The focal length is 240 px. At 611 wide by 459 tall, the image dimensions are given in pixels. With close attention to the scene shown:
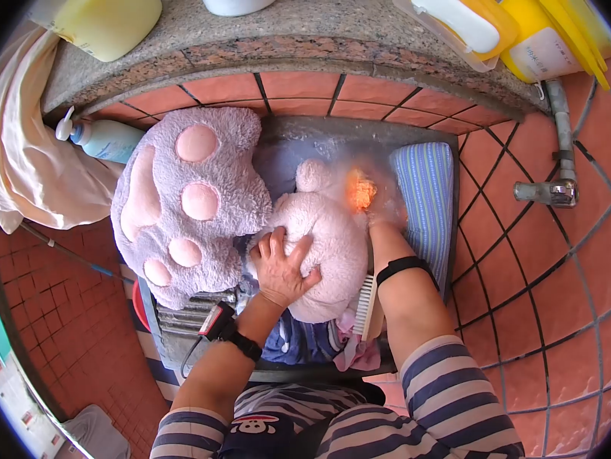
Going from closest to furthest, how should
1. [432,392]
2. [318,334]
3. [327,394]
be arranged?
[432,392] → [327,394] → [318,334]

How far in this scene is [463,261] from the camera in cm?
41.4

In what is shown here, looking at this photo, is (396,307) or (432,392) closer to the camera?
(432,392)

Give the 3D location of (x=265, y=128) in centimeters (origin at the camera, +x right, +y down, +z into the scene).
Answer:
(-7.2, -17.8, 38.5)

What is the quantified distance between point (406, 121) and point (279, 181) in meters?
0.268

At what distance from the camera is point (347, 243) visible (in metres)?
0.380

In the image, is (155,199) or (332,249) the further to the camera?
(332,249)

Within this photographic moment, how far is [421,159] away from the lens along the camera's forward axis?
0.359m

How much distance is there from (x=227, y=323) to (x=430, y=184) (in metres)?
0.408

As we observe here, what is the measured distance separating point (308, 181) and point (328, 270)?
0.153 meters

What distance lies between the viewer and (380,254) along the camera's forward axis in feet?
1.231

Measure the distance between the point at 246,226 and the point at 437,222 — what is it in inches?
12.84

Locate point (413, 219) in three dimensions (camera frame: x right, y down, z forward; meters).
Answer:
(0.201, -0.018, 0.403)

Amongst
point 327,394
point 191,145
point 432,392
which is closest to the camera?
point 432,392

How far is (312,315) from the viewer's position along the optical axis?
412 millimetres

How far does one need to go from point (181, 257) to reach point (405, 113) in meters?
0.442

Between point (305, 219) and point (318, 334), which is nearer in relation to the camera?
point (305, 219)

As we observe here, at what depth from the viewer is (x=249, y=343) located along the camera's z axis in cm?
33.4

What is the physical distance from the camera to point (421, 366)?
0.683 feet

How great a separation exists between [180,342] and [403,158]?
1.970 ft

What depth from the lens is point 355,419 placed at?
0.681ft

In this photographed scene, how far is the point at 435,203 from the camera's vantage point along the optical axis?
0.366 metres

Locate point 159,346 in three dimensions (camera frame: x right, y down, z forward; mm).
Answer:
(-360, 287, 442)
